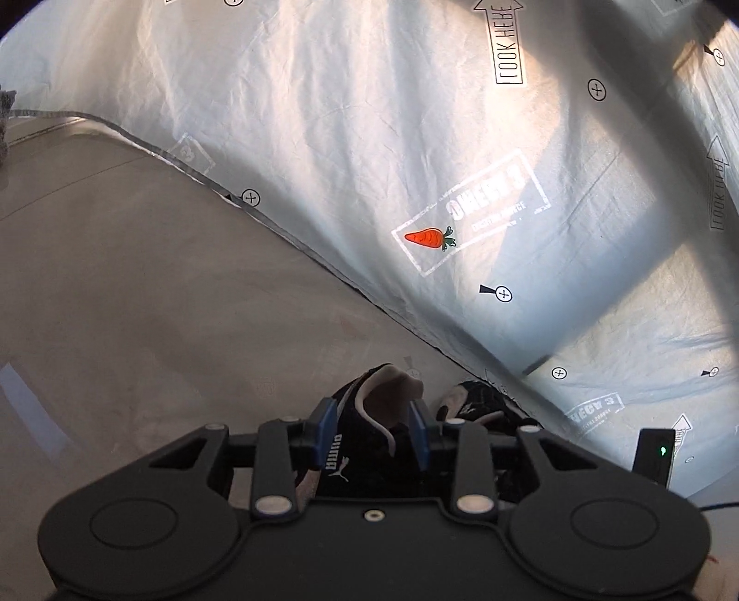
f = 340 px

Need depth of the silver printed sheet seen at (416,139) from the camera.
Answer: 39.8 centimetres
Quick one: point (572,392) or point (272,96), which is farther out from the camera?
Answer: point (572,392)
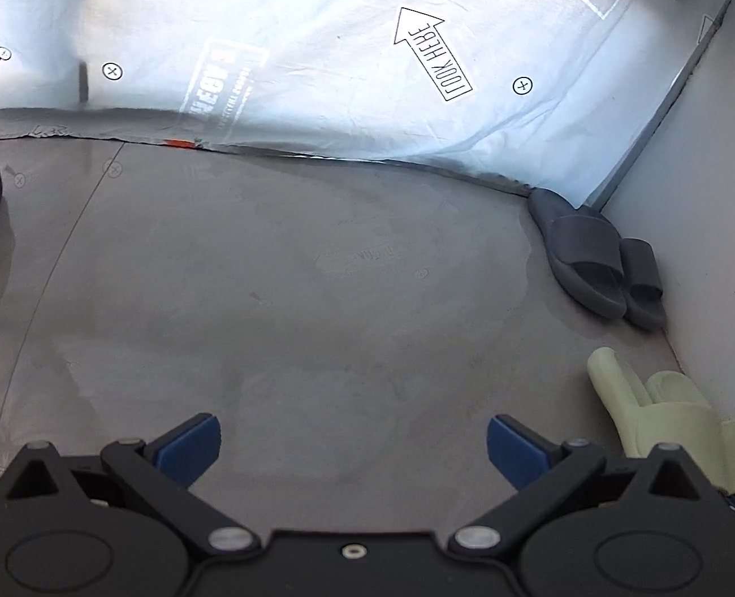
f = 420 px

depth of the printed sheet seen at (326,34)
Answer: 43.7 centimetres
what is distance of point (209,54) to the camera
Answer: 43.4 centimetres
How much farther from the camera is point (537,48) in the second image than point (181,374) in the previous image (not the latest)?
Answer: 19.1 centimetres
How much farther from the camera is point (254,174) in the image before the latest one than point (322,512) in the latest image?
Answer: 19.2 centimetres
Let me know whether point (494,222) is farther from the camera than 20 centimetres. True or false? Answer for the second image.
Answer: true
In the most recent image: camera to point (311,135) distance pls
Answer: 52.3 centimetres
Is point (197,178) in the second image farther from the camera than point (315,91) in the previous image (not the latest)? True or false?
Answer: true
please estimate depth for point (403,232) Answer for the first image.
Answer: 47.0 centimetres
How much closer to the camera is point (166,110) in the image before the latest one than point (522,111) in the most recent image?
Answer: 14.8 centimetres
